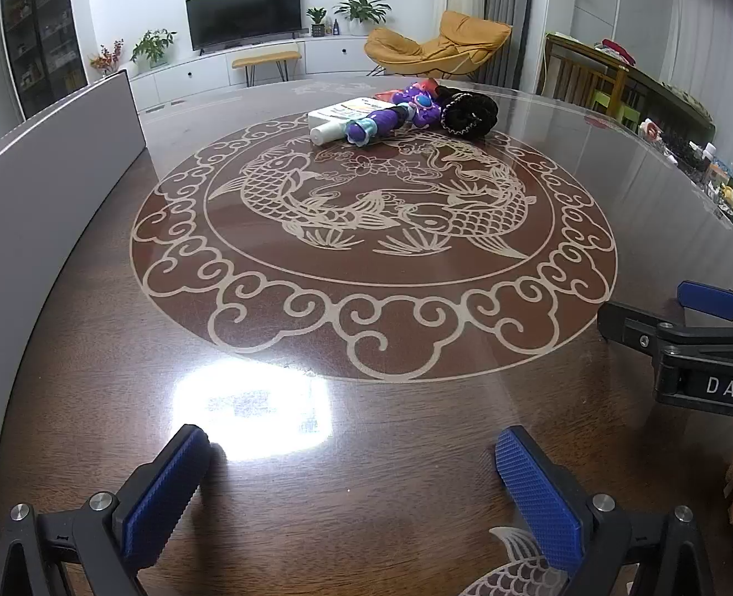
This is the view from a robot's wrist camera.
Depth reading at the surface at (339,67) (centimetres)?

approx. 220.4 cm

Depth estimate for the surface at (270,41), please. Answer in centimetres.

approx. 196.7 cm

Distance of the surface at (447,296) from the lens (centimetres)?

approx. 15.5 cm

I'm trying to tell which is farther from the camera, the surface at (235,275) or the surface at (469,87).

the surface at (469,87)

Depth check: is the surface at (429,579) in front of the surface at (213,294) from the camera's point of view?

yes

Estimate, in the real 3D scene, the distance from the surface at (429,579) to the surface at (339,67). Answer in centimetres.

approx. 284.3 cm

